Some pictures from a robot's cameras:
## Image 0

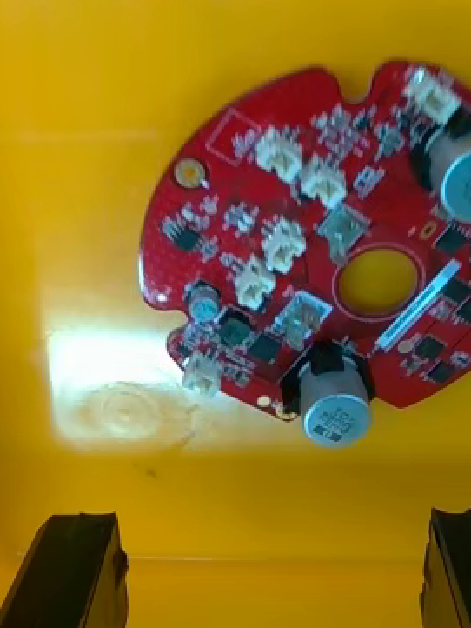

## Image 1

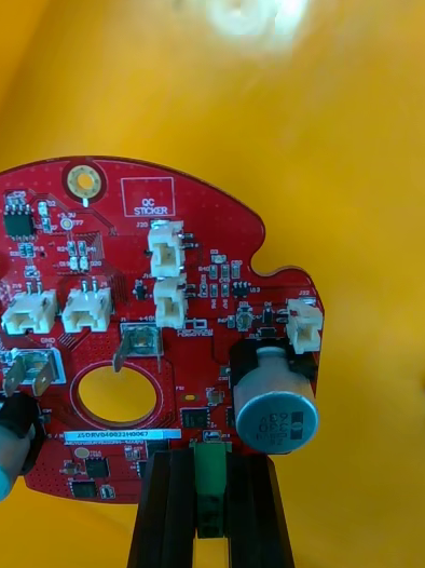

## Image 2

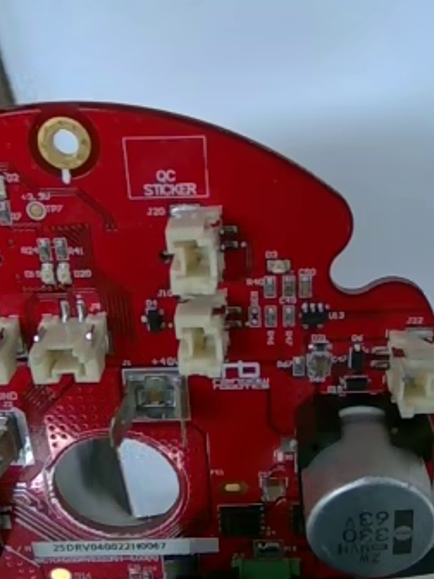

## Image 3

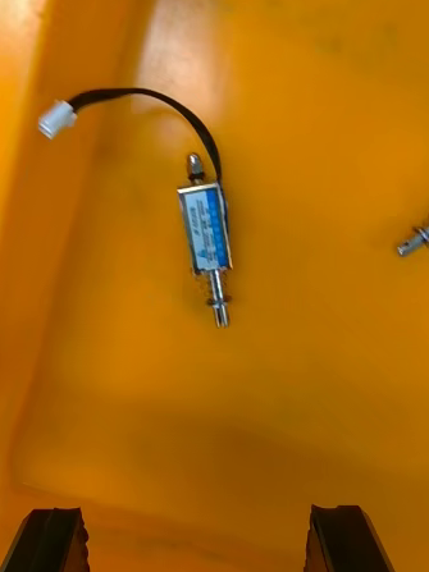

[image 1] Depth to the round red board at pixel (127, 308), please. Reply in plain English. 3.9 in or so.
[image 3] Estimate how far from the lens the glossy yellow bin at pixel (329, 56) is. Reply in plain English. Maybe 6.6 in.
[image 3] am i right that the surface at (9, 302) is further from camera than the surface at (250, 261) no
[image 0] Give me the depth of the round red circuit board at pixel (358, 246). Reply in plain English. The camera is 5.9 in from the round red circuit board at pixel (358, 246).
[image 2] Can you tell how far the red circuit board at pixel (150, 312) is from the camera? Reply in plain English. Its depth is about 3.8 in.
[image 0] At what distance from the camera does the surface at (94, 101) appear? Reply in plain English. It's about 5.8 in away.
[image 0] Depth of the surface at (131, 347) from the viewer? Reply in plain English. Roughly 7.2 in from the viewpoint.
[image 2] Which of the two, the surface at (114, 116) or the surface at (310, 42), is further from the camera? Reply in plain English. Farther: the surface at (310, 42)
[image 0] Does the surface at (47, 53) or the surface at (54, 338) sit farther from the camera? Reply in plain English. My answer is the surface at (54, 338).
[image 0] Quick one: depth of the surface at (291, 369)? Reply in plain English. 6.7 in from the camera.
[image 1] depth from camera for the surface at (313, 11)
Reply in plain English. Close to 4.6 in.
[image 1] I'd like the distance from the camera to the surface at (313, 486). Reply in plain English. I'd say 7.6 in.
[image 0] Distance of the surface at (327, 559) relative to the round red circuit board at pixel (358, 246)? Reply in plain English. ~4.4 in
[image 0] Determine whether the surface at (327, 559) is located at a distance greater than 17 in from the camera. no
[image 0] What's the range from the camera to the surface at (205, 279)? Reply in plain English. Around 6.2 in.
